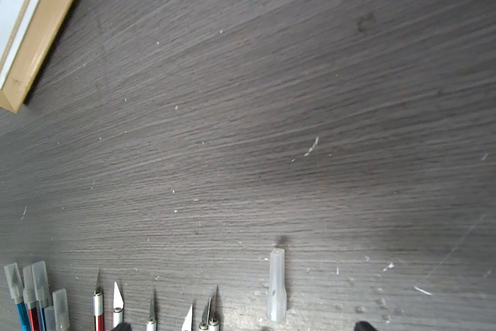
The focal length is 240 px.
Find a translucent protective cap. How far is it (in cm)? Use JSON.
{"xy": [276, 303], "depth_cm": 14.6}
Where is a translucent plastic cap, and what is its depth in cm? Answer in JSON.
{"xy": [60, 304], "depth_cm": 26.7}
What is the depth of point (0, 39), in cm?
20.5
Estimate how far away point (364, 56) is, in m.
0.121
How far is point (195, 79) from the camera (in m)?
0.167
